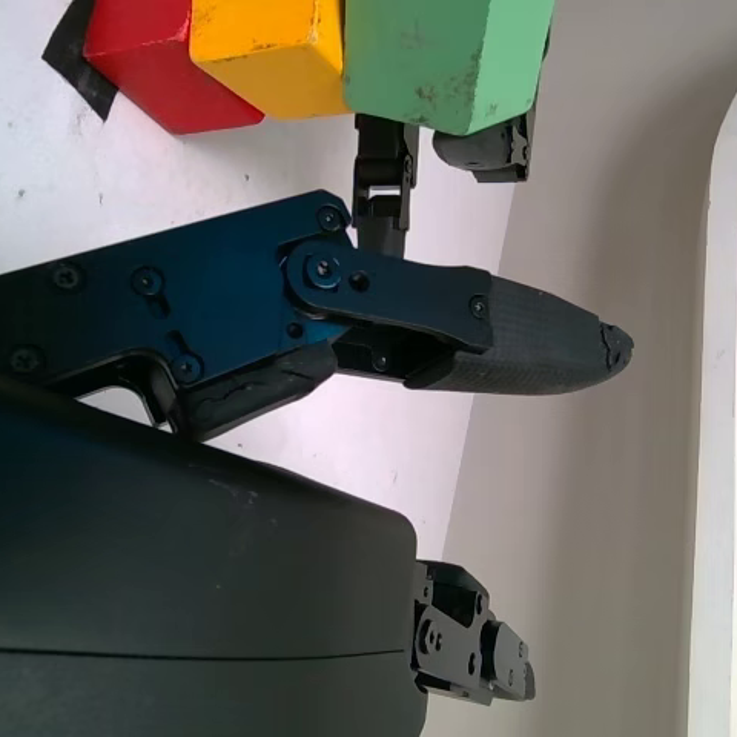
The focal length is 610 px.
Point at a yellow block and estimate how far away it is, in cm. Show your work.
Pixel: (271, 49)
Edge pixels: (192, 59), (341, 59)
Size in the image = 341 - 192 = 149 px
True size ≈ 4.9 cm
Depth = focal length × true size / size in the image = 610 × 4.9 / 149 = 20.1 cm
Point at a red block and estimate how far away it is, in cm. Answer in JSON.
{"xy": [138, 37], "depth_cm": 20.1}
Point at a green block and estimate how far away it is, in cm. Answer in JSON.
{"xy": [441, 65], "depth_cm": 18.5}
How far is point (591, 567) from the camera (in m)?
0.84
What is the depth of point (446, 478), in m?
0.70
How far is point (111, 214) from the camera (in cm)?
23.3
